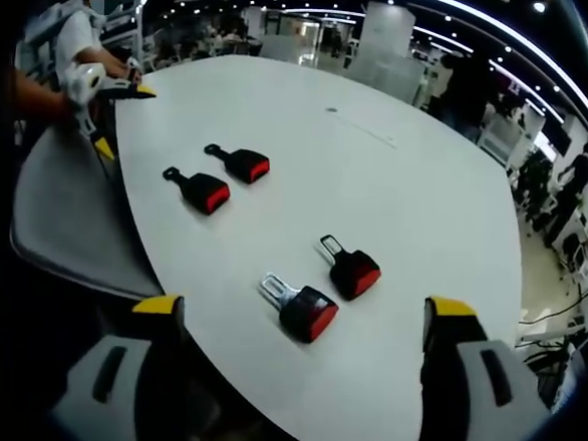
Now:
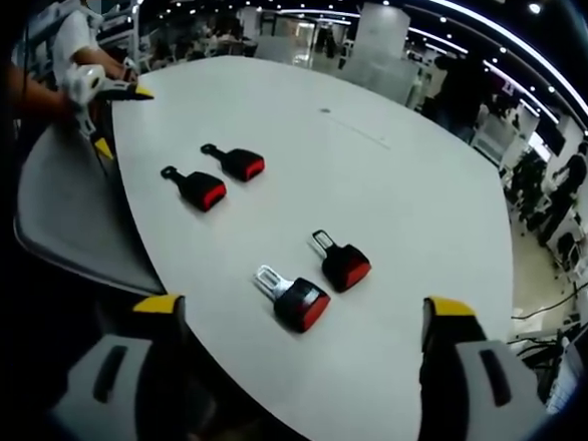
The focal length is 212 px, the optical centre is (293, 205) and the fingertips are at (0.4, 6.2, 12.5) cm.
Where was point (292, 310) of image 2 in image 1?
[298, 319]
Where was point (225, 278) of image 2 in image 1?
[228, 284]
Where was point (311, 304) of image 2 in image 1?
[319, 313]
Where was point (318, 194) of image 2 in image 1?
[325, 197]
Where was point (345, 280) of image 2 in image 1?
[354, 287]
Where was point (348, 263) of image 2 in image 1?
[358, 270]
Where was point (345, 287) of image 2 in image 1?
[354, 295]
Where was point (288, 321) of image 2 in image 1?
[294, 330]
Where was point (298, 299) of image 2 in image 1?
[305, 308]
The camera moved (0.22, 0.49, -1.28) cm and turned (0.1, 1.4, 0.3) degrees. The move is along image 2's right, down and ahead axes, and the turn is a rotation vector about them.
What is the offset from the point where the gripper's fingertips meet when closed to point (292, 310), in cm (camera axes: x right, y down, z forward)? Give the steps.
Same point in image 1: (298, 319)
Lens distortion: too large to triangulate
Estimated depth ≈ 19.7 cm
Right of the camera ≈ -0.1 cm
Down from the camera ≈ 10.6 cm
From the fingertips = (right, down, depth) − fingertips = (-0.1, 10.6, 19.7) − (0.4, 6.2, 12.5) = (-0.5, 4.4, 7.2) cm
Would closing now pinch that exact spot? no
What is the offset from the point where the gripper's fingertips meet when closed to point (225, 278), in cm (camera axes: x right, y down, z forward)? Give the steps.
Same point in image 1: (228, 284)
Lens distortion: small
With the camera's turn undone = (228, 284) rotated by (-0.1, -1.4, -0.3) degrees = (223, 285)
Disparity in y = 285 − 278 = 7 px, too small to triangulate
Estimated depth ≈ 23.7 cm
Right of the camera ≈ -8.2 cm
Down from the camera ≈ 8.7 cm
From the fingertips = (right, down, depth) − fingertips = (-8.2, 8.7, 23.7) − (0.4, 6.2, 12.5) = (-8.6, 2.5, 11.2) cm
Would closing now pinch that exact spot? no
